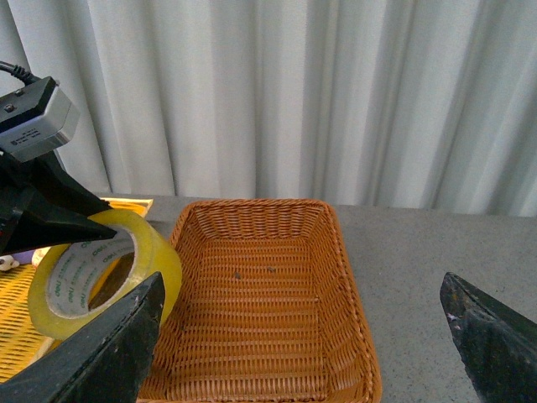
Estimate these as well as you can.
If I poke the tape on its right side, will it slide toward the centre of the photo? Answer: no
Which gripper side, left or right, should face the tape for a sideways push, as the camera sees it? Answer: left
